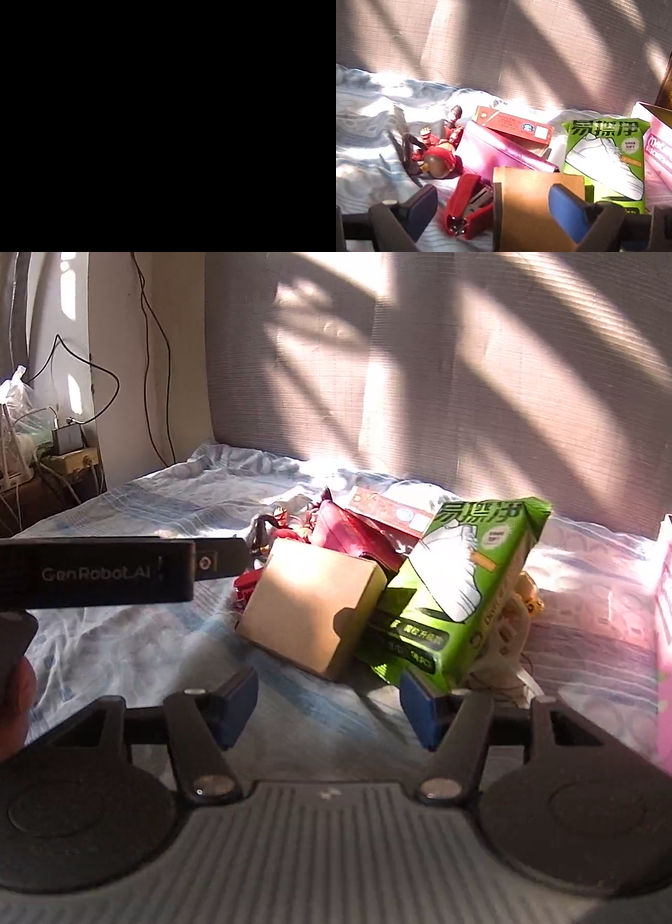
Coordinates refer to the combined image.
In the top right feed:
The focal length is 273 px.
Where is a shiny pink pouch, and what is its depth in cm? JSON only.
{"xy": [501, 155], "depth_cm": 24.0}
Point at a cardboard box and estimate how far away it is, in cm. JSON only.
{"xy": [536, 213], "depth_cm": 17.6}
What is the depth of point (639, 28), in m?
0.46
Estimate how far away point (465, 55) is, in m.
0.46
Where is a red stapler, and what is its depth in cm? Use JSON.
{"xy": [470, 213], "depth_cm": 19.2}
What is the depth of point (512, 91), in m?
0.49
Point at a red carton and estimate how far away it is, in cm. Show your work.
Location: (514, 126)
Edge pixels: (474, 113), (552, 136)
Apparent span = √((552 - 474)² + (136 - 113)²) = 81 px
Actual span ≈ 8.6 cm
Distance from the camera = focal length · actual span / apparent span = 273 · 8.6 / 81 = 29.0 cm
